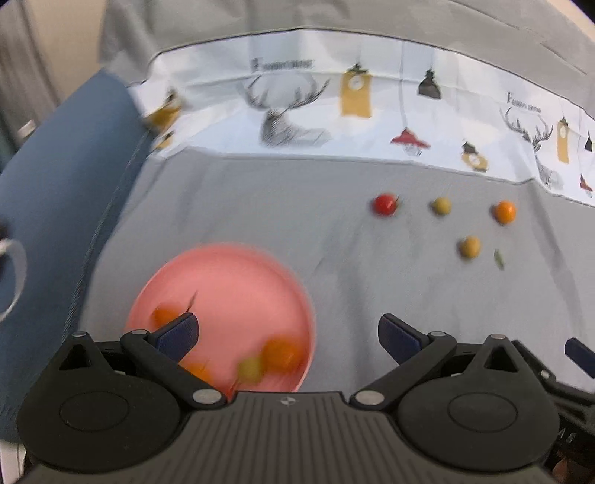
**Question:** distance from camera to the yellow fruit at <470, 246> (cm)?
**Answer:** 31.5

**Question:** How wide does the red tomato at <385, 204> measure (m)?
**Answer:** 0.038

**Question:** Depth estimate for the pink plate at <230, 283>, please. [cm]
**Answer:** 30.7

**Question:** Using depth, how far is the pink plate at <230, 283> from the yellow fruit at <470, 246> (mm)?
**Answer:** 312

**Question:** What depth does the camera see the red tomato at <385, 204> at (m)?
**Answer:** 0.358

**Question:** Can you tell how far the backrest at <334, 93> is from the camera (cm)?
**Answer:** 48.6

